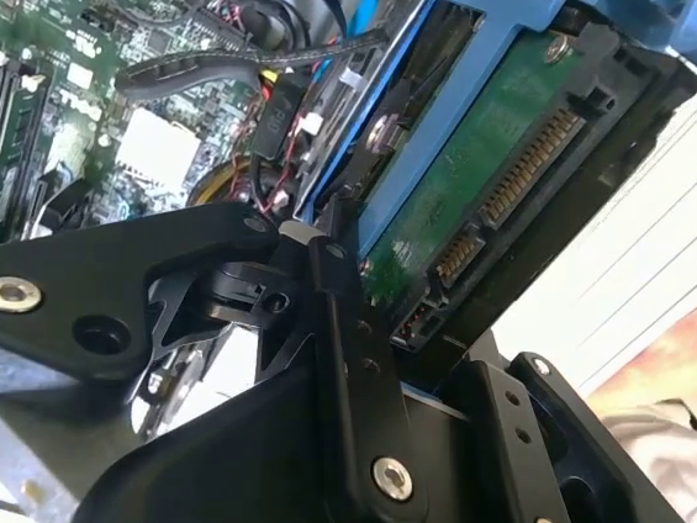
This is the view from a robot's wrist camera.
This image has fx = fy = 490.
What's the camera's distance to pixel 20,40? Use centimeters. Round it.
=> roughly 30 cm
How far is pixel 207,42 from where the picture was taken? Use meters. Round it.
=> roughly 0.30 m
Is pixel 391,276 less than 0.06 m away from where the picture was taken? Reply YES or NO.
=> NO
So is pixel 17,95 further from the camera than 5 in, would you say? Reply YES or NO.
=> YES
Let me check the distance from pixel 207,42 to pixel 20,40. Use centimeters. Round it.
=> roughly 12 cm
